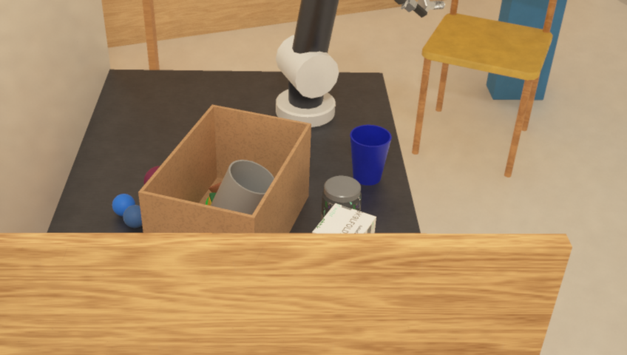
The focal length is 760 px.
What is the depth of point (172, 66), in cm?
367.5
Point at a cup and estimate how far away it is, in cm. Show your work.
Pixel: (369, 156)
Endpoints: (370, 125), (370, 185)
Size in the image = 185 - 125 = 60 px
Real size ~ 12.3 cm
Distance from the camera = focal length * real size / size in the image = 760 * 12.3 / 60 = 155.8 cm
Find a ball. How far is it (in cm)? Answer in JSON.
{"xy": [122, 203], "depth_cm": 142.3}
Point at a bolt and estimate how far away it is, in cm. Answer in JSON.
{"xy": [431, 4], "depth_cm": 175.2}
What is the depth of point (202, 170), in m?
1.470
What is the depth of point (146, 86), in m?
1.862
